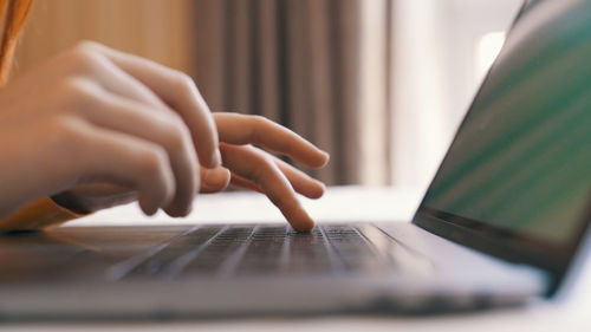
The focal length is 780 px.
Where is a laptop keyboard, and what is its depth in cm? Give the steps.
Position in the image: (255, 253)
Edges: (106, 272), (374, 248)
Span in the image = sqrt((374 - 106)^2 + (272 - 248)^2) = 269 px
Physical span ≈ 10.5 cm
Depth = focal length * physical span / span in the image = 780 * 10.5 / 269 = 30.4 cm
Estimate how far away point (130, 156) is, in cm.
27.6
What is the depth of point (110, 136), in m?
0.276
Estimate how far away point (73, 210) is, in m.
0.450
